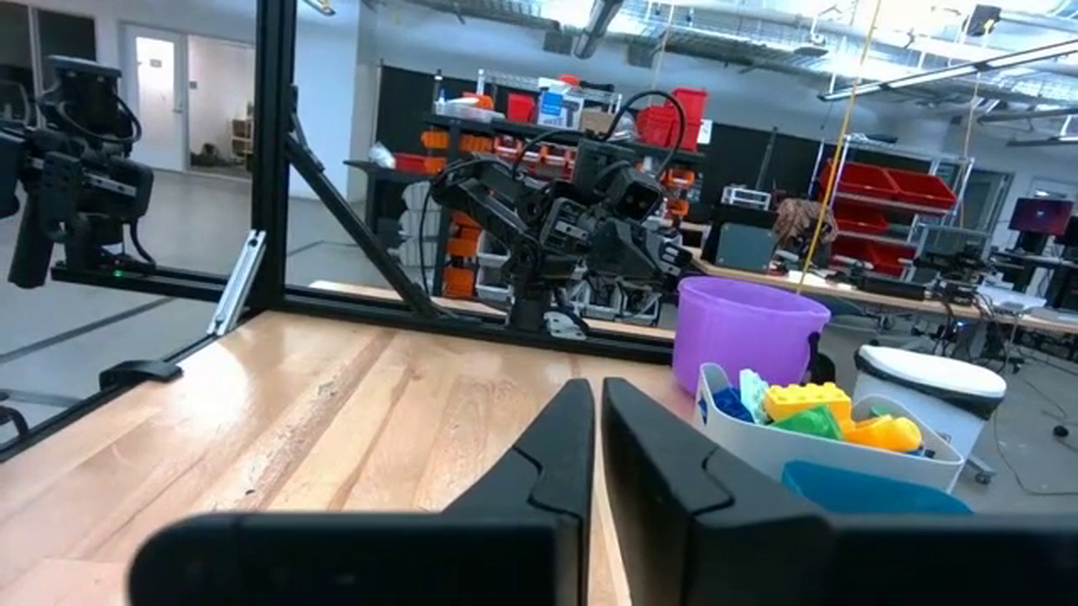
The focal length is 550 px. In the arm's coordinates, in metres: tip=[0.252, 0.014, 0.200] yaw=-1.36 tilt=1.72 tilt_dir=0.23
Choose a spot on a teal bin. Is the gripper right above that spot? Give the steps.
Teal bin: at (844, 490)
Where the gripper would land: below the picture
Error right in the picture ≈ 0.242 m
Error up in the picture ≈ 0.268 m
Picture right, in the arm's axes = (cos(yaw), sin(yaw)) = (cos(-1.36), sin(-1.36)) = (0.209, -0.978)
Picture up, in the arm's axes = (-sin(yaw), cos(yaw)) = (0.978, 0.209)
Move = error right * picture right + error up * picture up = 0.242 * (0.209, -0.978) + 0.268 * (0.978, 0.209) = (0.313, -0.181) m
New position = tip + move = (0.252, 0.014) + (0.313, -0.181) = (0.565, -0.167) m
Distance to move = sqrt(0.313^2 + (-0.181)^2) = 0.362 m
Lined up (within 0.02 m)? 0.362 >= 0.02, so no
